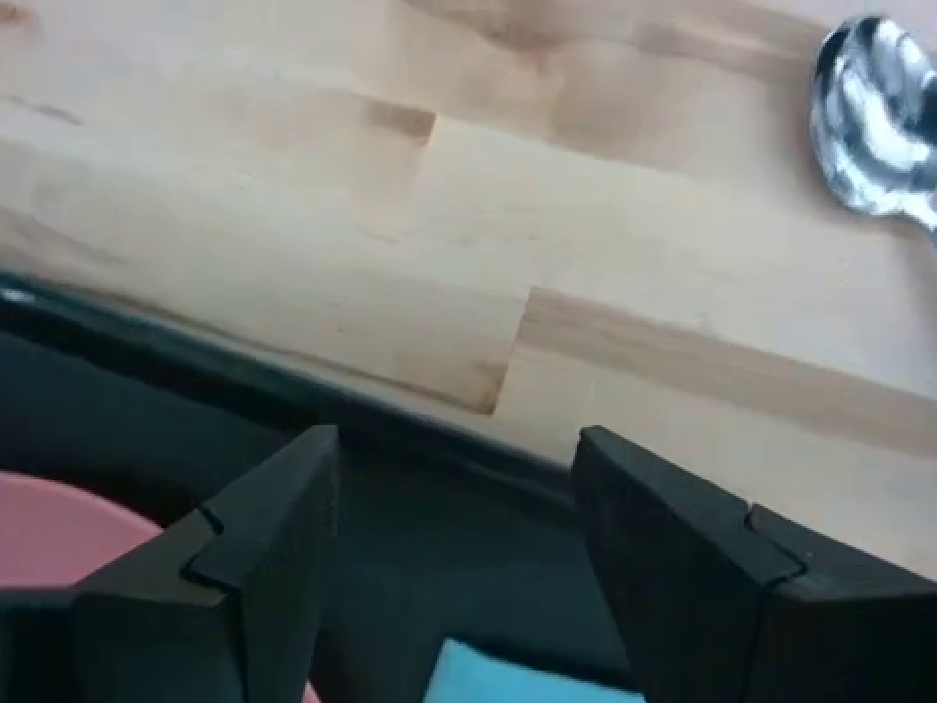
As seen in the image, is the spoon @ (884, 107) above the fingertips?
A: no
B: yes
B: yes
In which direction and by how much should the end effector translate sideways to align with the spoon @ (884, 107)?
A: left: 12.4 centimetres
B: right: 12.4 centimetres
B: right: 12.4 centimetres
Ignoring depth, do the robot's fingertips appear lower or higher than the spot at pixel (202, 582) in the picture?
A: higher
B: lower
A: higher
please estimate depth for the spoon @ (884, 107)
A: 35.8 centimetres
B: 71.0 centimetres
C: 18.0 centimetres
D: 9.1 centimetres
C: 18.0 centimetres
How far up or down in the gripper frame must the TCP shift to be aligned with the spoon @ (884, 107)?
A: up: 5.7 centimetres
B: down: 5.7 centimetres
A: up: 5.7 centimetres
